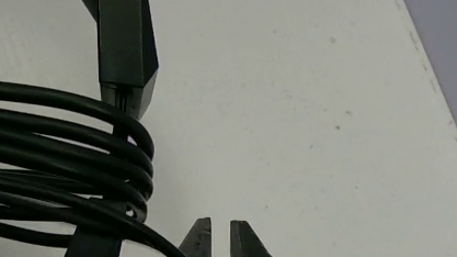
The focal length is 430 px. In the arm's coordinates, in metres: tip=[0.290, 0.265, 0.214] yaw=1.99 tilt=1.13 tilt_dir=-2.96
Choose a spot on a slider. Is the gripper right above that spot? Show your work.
Slider: at (126, 25)
Going straight down, the gripper lands at: (92, 249)
Error right in the image ≈ -0.051 m, after correcting for the viewing angle (in raw pixels, the point is right of the landing spot)
Error up in the image ≈ 0.031 m
Image right, in the arm's axes = (cos(yaw), sin(yaw)) = (cos(1.99), sin(1.99)) = (-0.407, 0.913)
Image up, in the arm's axes = (-sin(yaw), cos(yaw)) = (-0.913, -0.407)
Move = error right · image right + error up · image up = -0.051 · (-0.407, 0.913) + 0.031 · (-0.913, -0.407) = (-0.008, -0.059) m
Goal = tip + move = (0.290, 0.265) + (-0.008, -0.059) = (0.282, 0.206) m
Distance to move = √((-0.008)² + (-0.059)²) = 0.060 m
Lined up (within 0.02 m)? 0.060 ≥ 0.02, so no
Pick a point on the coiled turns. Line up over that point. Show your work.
Coiled turns: at (12, 141)
Going straight down, the gripper lands at: (92, 249)
Error right in the image ≈ -0.067 m
Error up in the image ≈ 0.014 m
Image right, in the arm's axes = (cos(yaw), sin(yaw)) = (cos(1.99), sin(1.99)) = (-0.407, 0.913)
Image up, in the arm's axes = (-sin(yaw), cos(yaw)) = (-0.913, -0.407)
Move = error right · image right + error up · image up = -0.067 · (-0.407, 0.913) + 0.014 · (-0.913, -0.407) = (0.014, -0.067) m
Goal = tip + move = (0.290, 0.265) + (0.014, -0.067) = (0.304, 0.198) m
Distance to move = √(0.014² + (-0.067)²) = 0.068 m
Lined up before moving (within 0.02 m)? 0.068 ≥ 0.02, so no
